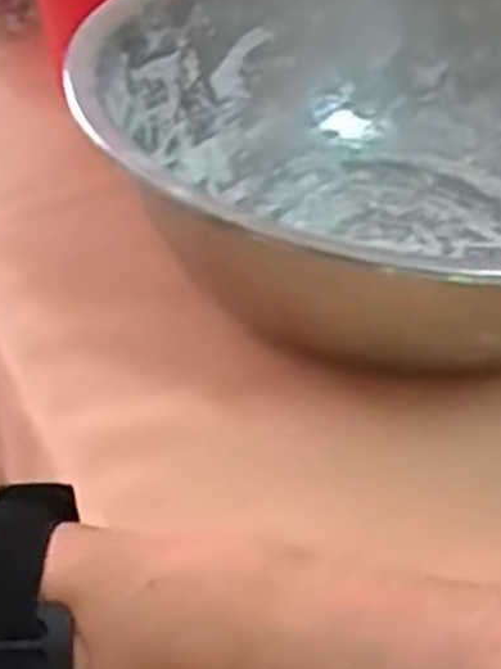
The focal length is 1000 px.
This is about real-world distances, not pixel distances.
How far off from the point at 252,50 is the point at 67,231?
17.0 centimetres

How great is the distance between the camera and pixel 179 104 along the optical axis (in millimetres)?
621

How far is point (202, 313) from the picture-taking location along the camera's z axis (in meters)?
0.53

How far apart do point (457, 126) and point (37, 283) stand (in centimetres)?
30.4

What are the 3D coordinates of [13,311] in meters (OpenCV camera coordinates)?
(-0.122, -0.010, 0.526)

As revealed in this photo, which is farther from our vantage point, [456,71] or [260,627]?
[456,71]

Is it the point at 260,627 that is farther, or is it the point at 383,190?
the point at 383,190

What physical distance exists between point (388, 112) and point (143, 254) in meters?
0.21

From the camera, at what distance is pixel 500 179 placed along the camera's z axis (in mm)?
660

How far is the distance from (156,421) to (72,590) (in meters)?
0.22

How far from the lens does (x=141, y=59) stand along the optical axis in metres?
0.59

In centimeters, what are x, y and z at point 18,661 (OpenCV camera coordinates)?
(-5.7, 8.0, 23.7)

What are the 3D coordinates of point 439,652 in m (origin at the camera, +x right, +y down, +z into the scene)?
(0.046, 0.077, 0.232)

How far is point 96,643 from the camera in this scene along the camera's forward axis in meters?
0.24

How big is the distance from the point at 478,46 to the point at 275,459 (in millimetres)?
352

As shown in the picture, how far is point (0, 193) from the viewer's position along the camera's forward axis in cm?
60.8

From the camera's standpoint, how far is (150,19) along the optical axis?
59.2cm

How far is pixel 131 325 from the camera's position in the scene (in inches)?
20.59

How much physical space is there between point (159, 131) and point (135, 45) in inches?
1.87

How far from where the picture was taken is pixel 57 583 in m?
0.24

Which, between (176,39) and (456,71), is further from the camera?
(456,71)

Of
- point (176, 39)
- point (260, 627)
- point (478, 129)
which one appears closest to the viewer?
point (260, 627)

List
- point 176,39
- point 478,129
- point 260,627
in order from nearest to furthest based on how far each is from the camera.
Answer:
1. point 260,627
2. point 176,39
3. point 478,129
